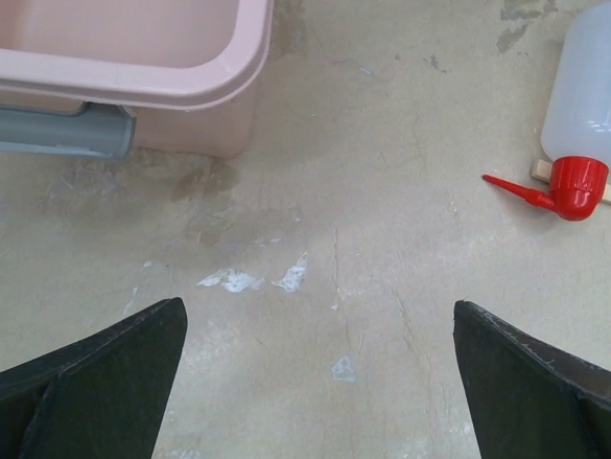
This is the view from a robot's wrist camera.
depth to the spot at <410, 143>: 32.3 cm
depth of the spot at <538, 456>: 8.3 cm
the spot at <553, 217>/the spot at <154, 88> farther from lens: the spot at <553, 217>
